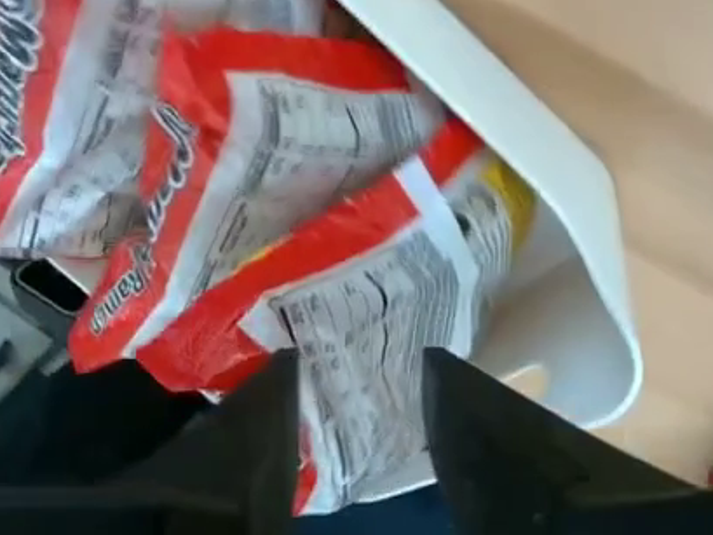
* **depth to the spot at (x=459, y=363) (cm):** 10
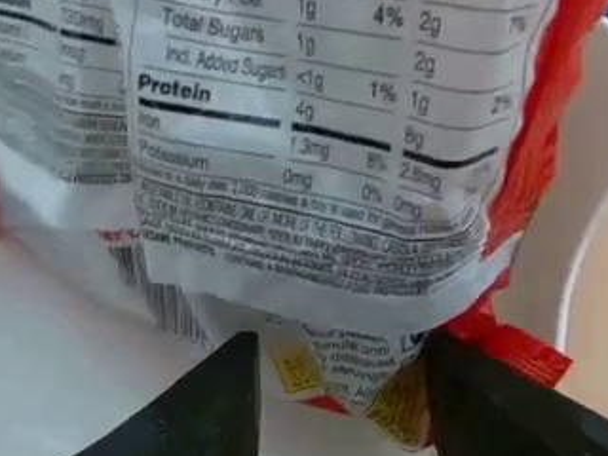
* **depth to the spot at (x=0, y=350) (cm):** 14
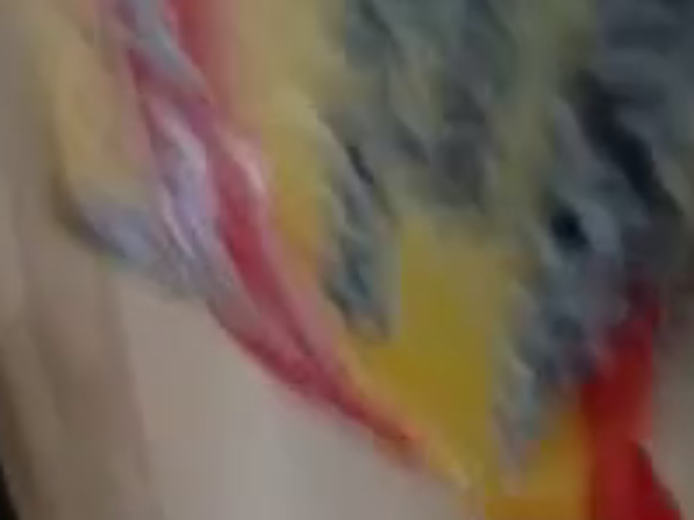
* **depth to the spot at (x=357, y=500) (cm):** 19
